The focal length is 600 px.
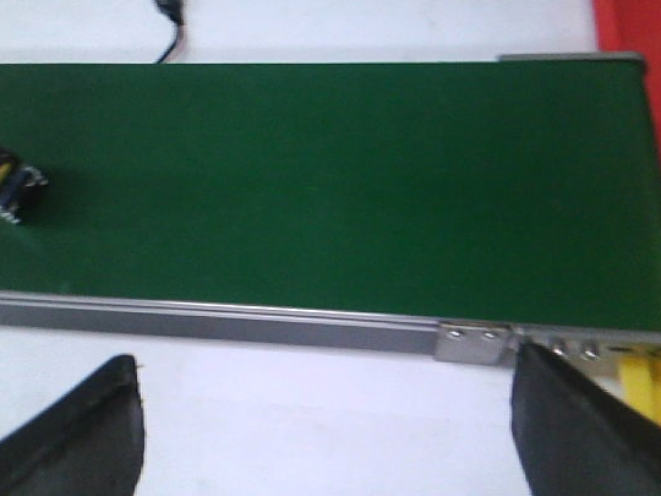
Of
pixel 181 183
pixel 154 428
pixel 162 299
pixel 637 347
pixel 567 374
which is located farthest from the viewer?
pixel 154 428

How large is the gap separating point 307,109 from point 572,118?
0.463 ft

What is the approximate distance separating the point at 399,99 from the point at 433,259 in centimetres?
9.6

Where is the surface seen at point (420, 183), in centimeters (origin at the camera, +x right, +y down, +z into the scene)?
(4.7, -3.4, 31.4)

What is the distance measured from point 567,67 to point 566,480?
286 millimetres

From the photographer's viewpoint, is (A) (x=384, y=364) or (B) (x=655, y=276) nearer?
(B) (x=655, y=276)

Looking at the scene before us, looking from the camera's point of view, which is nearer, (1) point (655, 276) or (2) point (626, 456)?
(2) point (626, 456)

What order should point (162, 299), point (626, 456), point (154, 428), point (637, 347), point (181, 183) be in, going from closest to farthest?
point (626, 456)
point (637, 347)
point (162, 299)
point (181, 183)
point (154, 428)

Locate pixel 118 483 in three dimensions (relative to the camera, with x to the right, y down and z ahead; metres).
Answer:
(-0.035, 0.038, 0.100)

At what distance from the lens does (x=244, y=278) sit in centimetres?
30.4

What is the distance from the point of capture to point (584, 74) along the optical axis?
327mm

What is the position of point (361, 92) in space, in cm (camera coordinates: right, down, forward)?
(1.8, -8.8, 33.8)

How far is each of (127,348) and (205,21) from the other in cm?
25.8

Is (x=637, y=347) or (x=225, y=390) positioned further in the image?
(x=225, y=390)

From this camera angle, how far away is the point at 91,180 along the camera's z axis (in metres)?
0.33

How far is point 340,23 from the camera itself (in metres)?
0.45

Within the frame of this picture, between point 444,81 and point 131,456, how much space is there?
281mm

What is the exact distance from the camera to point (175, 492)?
0.33 metres

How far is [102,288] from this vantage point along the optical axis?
12.17 inches

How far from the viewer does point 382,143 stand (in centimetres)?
32.5

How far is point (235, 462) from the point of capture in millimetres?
337

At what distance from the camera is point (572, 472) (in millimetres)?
92

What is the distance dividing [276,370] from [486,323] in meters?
0.13
